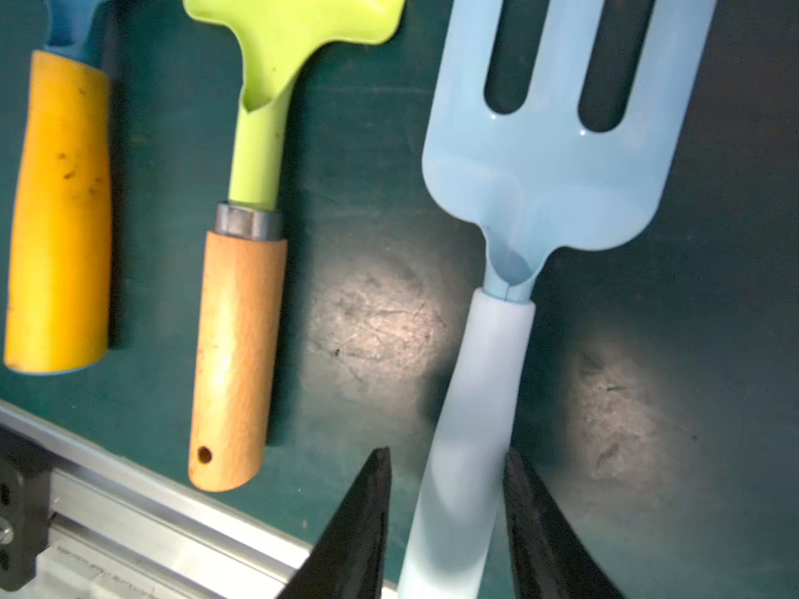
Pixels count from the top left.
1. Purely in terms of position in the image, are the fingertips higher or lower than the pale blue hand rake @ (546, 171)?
Lower
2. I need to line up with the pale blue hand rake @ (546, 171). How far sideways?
Right by 3.0 cm
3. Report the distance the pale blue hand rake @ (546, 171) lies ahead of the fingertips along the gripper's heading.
3.8 cm
